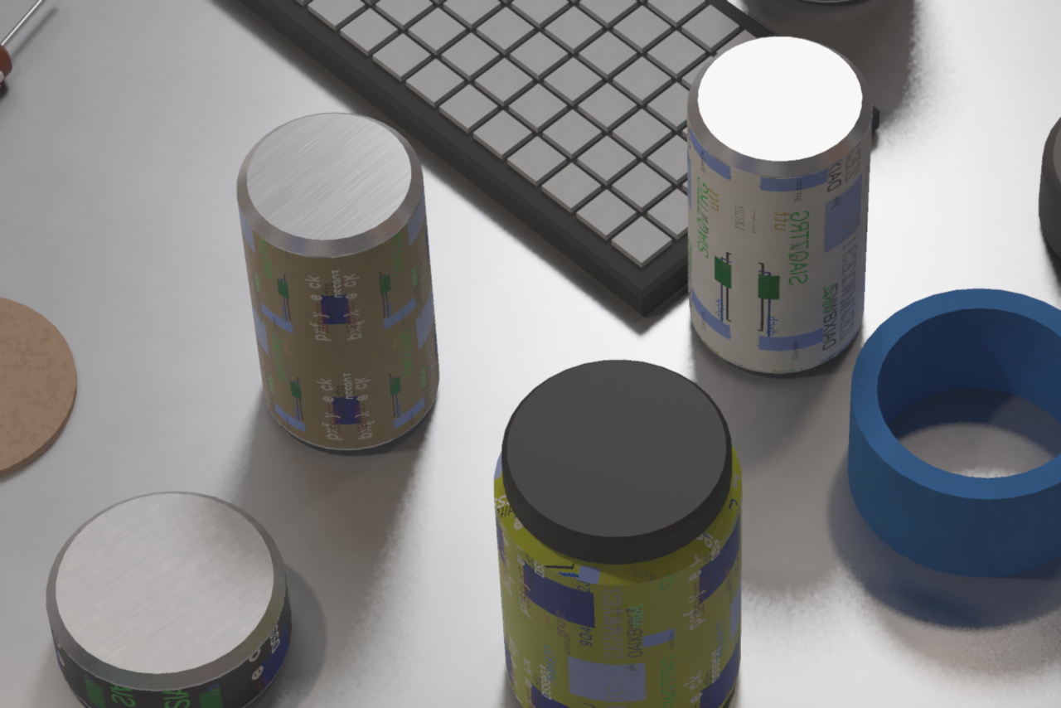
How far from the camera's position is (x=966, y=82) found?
1719 mm

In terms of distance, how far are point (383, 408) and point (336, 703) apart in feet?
0.38

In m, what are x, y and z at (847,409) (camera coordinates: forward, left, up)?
(1.623, -0.117, -0.020)

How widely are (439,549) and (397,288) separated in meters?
0.10

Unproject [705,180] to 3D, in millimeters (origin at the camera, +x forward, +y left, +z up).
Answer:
(1562, -63, 62)

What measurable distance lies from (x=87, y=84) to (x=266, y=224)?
22.9 centimetres

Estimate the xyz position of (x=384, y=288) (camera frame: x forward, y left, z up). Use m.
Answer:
(1.547, 0.052, 0.023)

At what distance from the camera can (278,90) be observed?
1.73 m

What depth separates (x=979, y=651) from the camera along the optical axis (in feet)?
5.11

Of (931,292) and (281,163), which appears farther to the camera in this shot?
(931,292)

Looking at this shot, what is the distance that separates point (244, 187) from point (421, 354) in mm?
101

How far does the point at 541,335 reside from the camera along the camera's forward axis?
1650 mm

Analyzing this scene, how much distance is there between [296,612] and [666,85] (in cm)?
27.2

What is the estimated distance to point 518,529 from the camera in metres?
1.46

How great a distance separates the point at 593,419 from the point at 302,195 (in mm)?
147

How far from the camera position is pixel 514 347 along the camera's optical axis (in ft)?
5.40

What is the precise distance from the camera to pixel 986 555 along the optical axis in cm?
156.4

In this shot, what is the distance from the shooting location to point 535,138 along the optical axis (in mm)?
1687

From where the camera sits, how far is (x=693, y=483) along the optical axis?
4.744ft

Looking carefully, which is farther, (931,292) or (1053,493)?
(931,292)

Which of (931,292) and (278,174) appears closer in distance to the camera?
(278,174)
